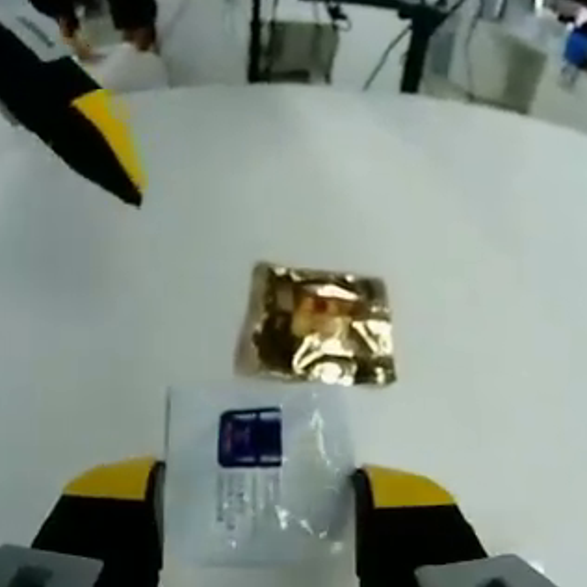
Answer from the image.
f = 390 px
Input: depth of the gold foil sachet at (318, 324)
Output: roughly 16.9 cm
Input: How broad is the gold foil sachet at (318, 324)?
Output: roughly 6.4 cm
